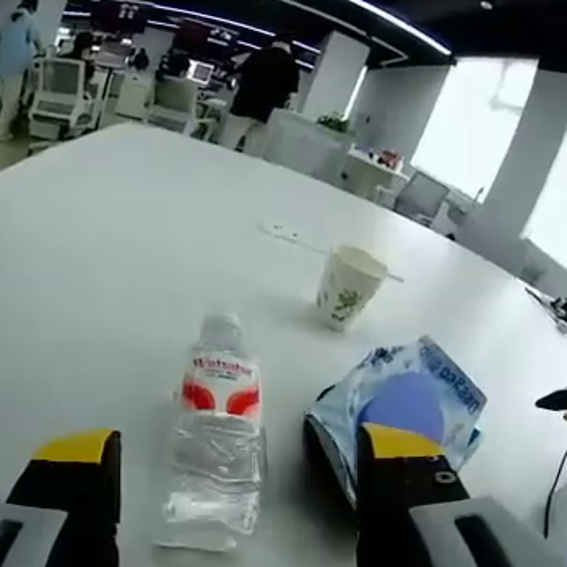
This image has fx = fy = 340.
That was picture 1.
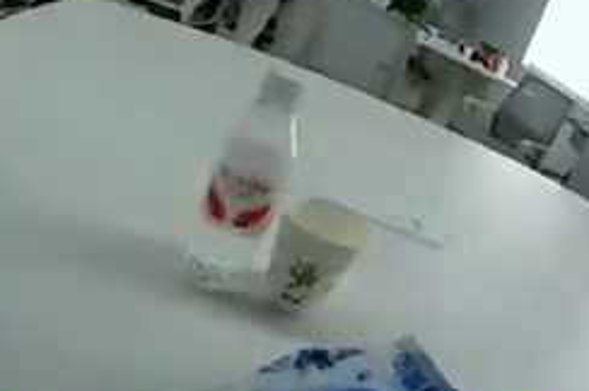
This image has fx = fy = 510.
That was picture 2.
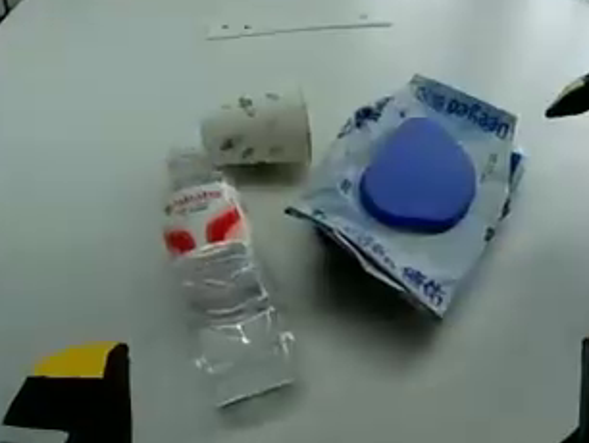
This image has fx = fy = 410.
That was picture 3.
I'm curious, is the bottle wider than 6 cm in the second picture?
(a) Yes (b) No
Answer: b
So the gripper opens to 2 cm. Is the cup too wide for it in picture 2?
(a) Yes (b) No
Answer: a
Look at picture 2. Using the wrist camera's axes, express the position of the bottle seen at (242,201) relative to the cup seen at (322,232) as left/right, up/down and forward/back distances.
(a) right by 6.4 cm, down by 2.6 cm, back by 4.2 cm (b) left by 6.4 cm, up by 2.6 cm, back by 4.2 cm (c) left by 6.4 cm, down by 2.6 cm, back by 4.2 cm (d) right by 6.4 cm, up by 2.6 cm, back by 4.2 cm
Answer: b
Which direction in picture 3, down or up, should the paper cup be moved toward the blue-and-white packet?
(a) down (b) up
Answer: a
